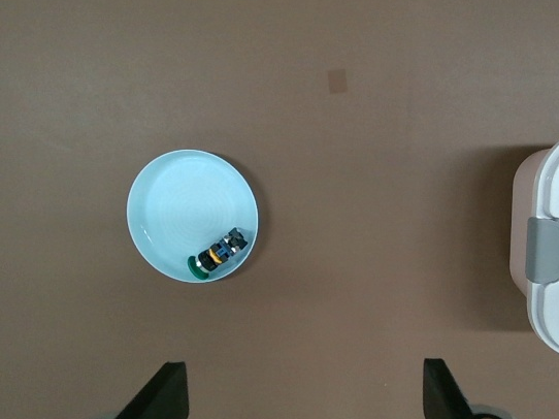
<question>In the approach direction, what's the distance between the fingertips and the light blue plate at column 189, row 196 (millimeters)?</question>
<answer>394 millimeters</answer>
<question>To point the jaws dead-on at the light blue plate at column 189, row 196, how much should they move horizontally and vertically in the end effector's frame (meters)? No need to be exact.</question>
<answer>0.19 meters left, 0.05 meters up</answer>
